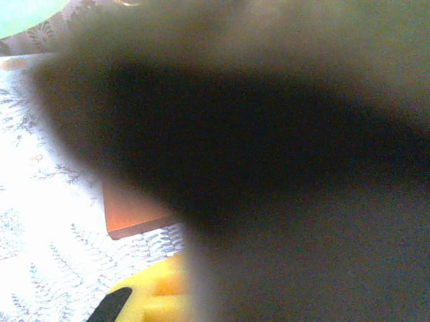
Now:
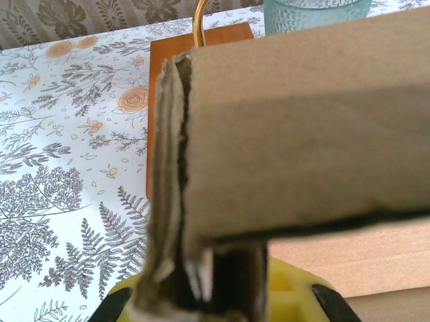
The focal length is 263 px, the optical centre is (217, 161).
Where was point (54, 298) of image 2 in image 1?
out of view
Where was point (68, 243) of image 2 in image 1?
[13, 294]
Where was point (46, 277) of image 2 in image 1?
out of view
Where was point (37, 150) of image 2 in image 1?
out of view
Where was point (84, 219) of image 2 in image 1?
[32, 264]
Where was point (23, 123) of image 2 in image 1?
out of view
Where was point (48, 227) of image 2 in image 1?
out of view
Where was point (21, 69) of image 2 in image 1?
out of view
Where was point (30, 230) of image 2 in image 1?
out of view
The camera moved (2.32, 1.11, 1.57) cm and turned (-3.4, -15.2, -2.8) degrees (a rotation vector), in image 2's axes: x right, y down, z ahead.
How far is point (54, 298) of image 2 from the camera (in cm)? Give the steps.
Match in image 1: out of view, so can't triangulate
Depth: about 18.1 cm
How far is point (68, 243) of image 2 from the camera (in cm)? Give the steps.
Match in image 1: (13, 294)
Lens distortion: small
Corrected for the turn = (13, 294) rotated by (3.4, 15.2, 2.8) degrees = (106, 251)
Disparity in x = 106 - 68 = 38 px
Pixels from centre = 106 - 217 = -111 px
Depth = (focal length * move right - pixels from centre * move ahead) / disparity = (263 * 2.32 - (-111) * 1.57) / 38 = (610.16 - (-174.27)) / 38 = 784.43 / 38 = 20.6 cm
